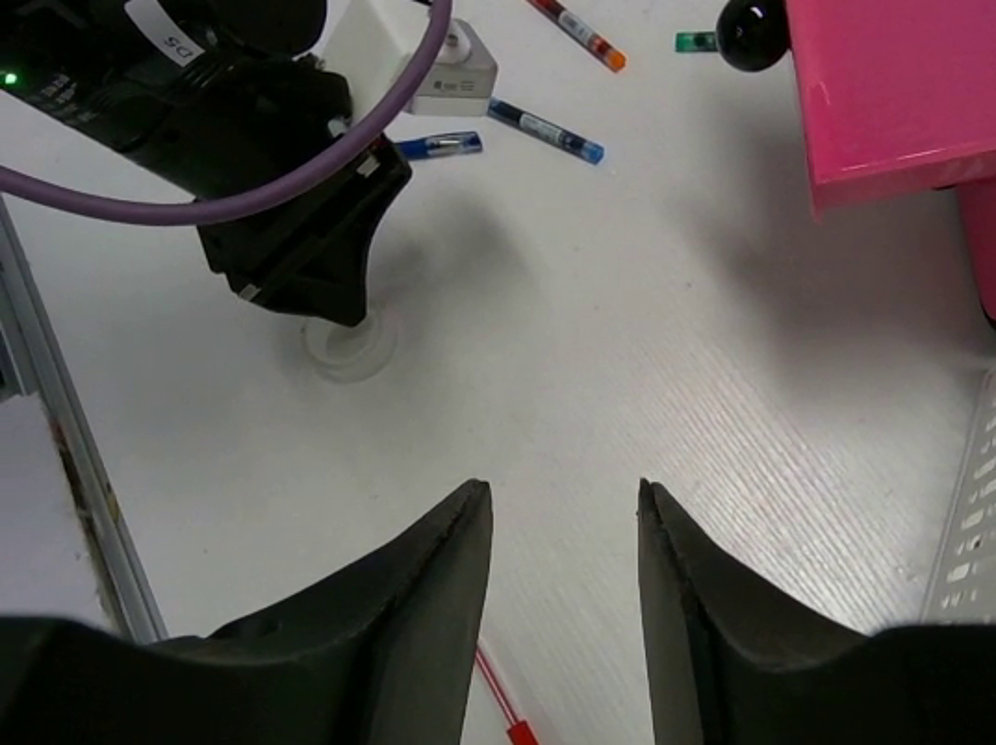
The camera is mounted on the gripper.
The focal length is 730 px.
gripper pushed 10cm where it points... still short of the black knob at x=752, y=23? True or false?
Answer:
true
What depth would a depth sensor at the camera report for the blue pen at x=447, y=143, in cm? A rough figure will do. Tell me briefly.
Answer:
About 46cm.
Where does the blue pen at x=447, y=143 sit laterally compared with the fingertips, in cm? A rough figure will do. Tell me briefly.
Answer:
9cm left, approximately.
Looking down from my wrist, is the black knob at x=752, y=23 off to my left? True or false?
Answer:
false
